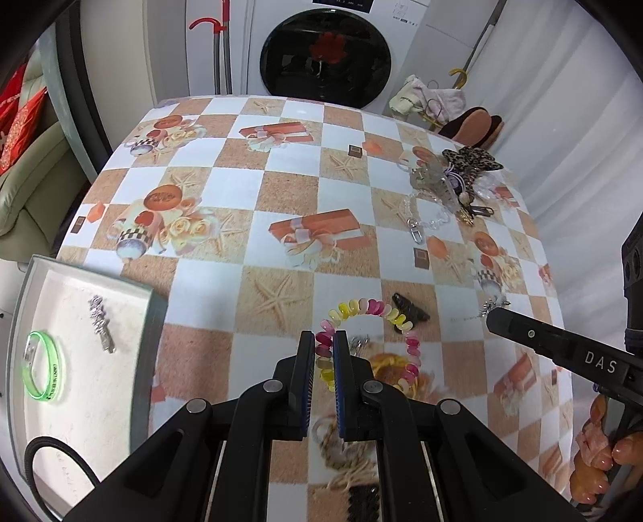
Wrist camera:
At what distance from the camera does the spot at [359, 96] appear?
about 0.802 m
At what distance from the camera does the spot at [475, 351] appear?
about 0.230 m
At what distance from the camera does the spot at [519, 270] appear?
about 0.304 m
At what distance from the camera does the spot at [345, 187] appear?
about 0.286 m
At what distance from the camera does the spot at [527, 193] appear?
about 0.522 m
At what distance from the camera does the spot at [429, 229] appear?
about 0.287 m
